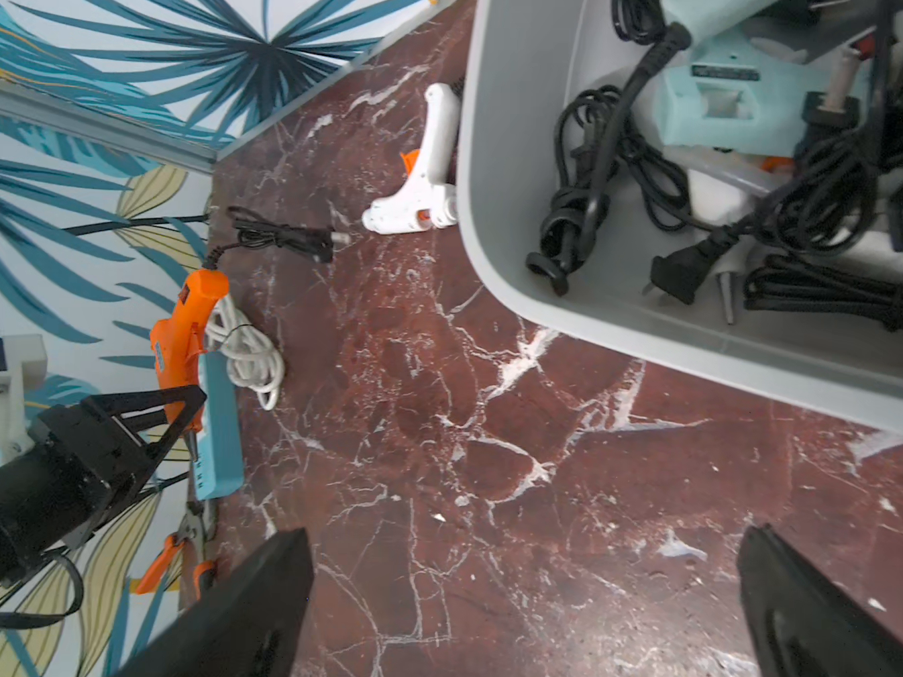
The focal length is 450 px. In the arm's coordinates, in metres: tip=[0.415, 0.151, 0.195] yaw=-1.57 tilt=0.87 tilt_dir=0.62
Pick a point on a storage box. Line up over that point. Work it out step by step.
Storage box: at (515, 72)
Where the gripper would land: (715, 462)
Gap right in the picture ~ -0.078 m
Gap up in the picture ~ 0.204 m
Picture right, in the arm's axes = (cos(yaw), sin(yaw)) = (cos(-1.57), sin(-1.57)) = (0.001, -1.000)
Picture up, in the arm's axes = (-sin(yaw), cos(yaw)) = (1.000, 0.001)
Move = gap right * picture right + gap up * picture up = -0.078 * (0.001, -1.000) + 0.204 * (1.000, 0.001) = (0.204, 0.078) m
Target = tip + move = (0.415, 0.151) + (0.204, 0.078) = (0.619, 0.229) m
Distance to move = sqrt(0.204**2 + 0.078**2) = 0.218 m
Lined up before the move (within 0.02 m)? 0.218 >= 0.02, so no
